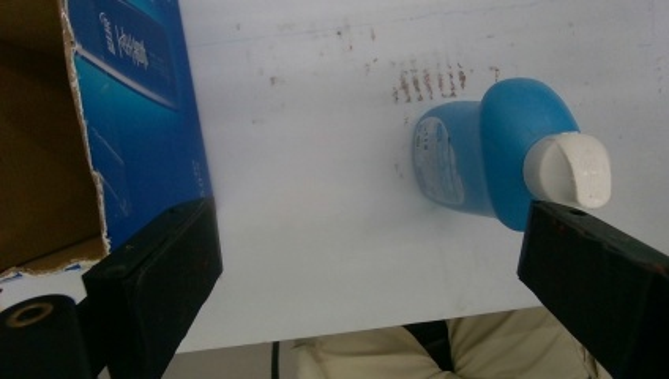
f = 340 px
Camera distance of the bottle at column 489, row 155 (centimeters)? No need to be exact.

18

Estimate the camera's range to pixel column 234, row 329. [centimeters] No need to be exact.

34

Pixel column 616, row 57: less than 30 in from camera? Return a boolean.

true

